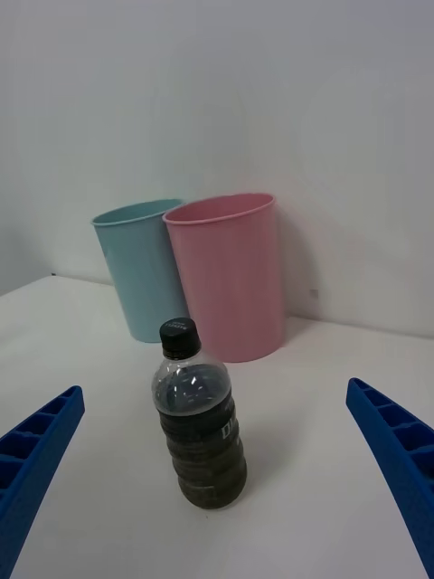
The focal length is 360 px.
Compute the depth of the black cap at [180, 336] in camera coordinates. (in cm)
27.8 cm
what is distance of pixel [177, 163] to the camera
(in cm)
64.0 cm
What's the camera depth reading for pixel [40, 273]? (in cm)
118.4 cm
whats closer to the camera pixel [334, 170] or pixel [146, 471]
Pixel [146, 471]
